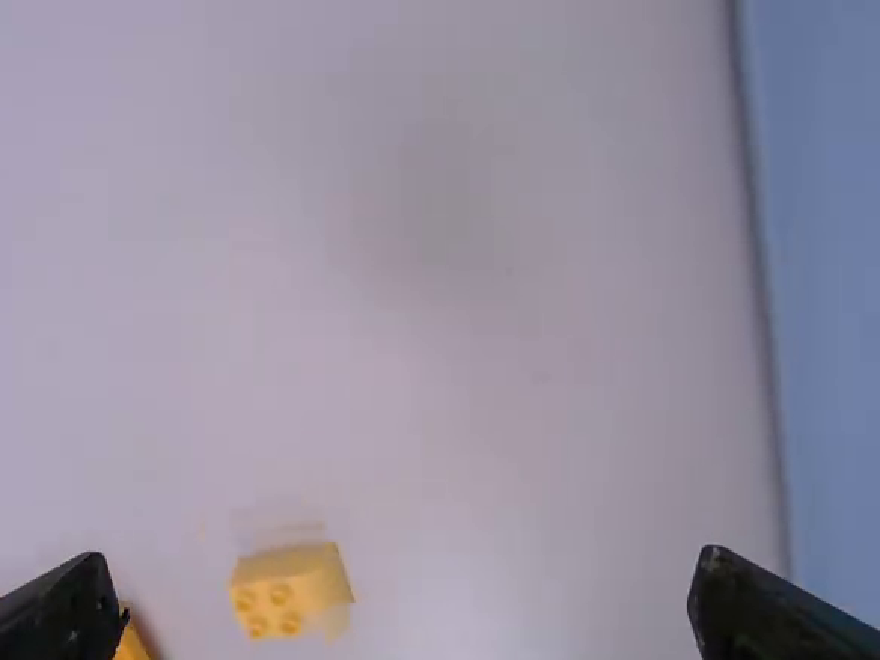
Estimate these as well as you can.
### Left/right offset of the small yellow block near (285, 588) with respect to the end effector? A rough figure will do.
0.05 meters left, more or less.

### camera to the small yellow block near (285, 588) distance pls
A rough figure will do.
Its depth is about 0.25 meters.

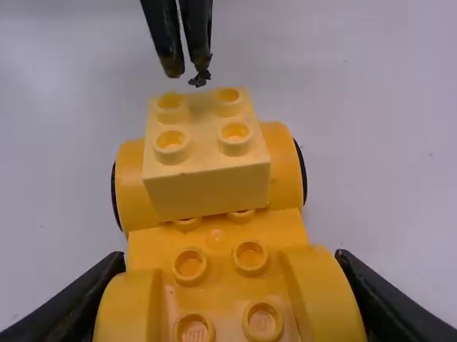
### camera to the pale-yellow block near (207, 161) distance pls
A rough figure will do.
Its depth is about 0.08 meters.

